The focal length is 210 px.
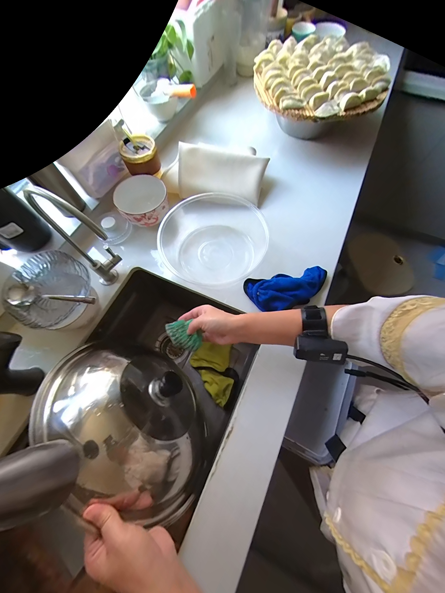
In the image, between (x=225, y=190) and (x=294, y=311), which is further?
(x=225, y=190)

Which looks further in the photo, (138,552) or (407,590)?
(138,552)

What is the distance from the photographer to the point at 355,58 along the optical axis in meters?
0.597

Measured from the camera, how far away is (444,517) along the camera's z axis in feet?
0.478

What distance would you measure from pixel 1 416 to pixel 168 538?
384 millimetres

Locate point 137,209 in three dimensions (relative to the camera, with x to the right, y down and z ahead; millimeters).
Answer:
(-200, -206, 496)

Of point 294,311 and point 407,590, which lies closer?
point 407,590

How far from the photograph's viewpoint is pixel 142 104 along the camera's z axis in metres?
0.581

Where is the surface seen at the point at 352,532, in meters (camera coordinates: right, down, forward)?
(0.124, 0.225, 0.200)

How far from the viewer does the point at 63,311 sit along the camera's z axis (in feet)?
1.308

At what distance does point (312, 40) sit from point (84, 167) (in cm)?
75.9

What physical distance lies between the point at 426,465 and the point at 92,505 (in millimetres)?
354

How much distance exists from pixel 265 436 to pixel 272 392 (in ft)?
0.238

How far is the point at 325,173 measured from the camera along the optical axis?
71.7cm

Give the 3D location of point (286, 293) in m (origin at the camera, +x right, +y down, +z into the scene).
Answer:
(0.128, -0.006, 0.420)

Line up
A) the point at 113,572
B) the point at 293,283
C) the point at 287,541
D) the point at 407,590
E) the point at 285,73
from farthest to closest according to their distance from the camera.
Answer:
the point at 285,73 > the point at 287,541 > the point at 293,283 > the point at 113,572 > the point at 407,590

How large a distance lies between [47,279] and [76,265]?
6.3 cm

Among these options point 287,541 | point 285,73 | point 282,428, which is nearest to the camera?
point 282,428

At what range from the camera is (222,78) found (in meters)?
0.769

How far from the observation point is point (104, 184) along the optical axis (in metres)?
0.524

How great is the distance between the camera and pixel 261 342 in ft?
1.184

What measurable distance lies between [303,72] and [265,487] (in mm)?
964

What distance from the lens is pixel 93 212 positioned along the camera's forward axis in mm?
544
